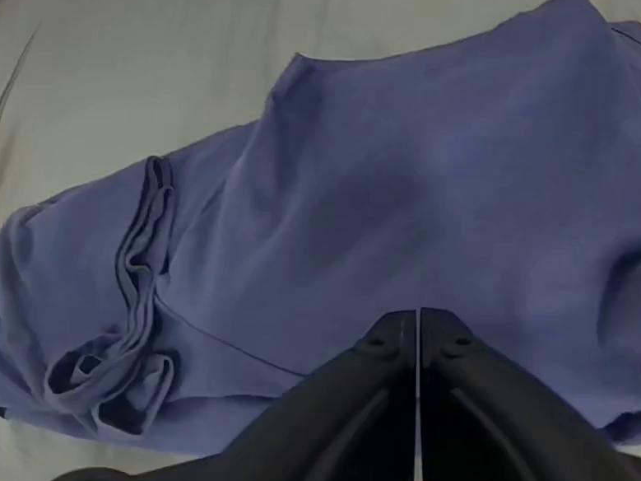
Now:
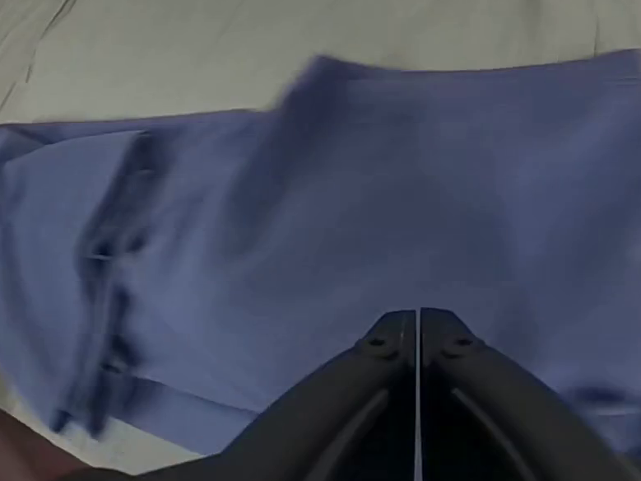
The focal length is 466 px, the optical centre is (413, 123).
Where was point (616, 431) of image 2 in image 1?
hidden
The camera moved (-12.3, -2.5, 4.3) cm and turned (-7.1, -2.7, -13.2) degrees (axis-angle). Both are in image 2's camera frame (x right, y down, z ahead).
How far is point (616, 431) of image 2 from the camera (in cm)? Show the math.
Same point in image 1: hidden, so can't triangulate
Depth by eye ≈ 13.5 cm
